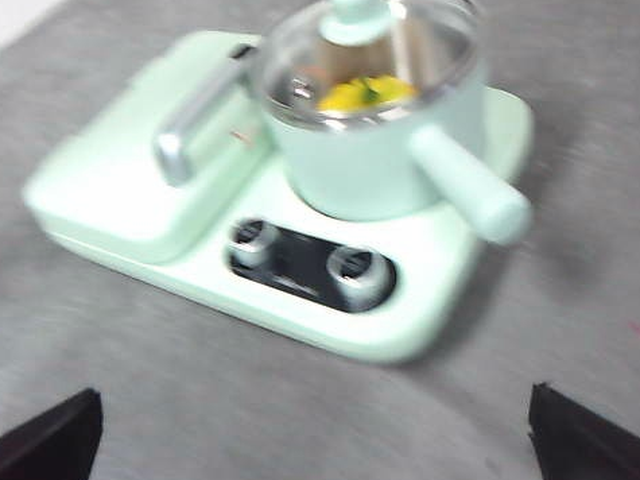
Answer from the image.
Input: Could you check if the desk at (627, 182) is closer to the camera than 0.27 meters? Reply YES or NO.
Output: NO.
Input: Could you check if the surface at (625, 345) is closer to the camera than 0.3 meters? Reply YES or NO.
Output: NO.
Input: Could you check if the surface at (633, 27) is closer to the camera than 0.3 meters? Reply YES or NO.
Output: NO.
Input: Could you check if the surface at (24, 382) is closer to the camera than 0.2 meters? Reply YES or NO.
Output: NO.
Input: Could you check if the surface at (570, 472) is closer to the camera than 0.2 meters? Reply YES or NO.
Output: YES.
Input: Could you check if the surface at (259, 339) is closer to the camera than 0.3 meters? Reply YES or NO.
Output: NO.
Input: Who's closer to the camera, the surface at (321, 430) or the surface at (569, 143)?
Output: The surface at (321, 430).
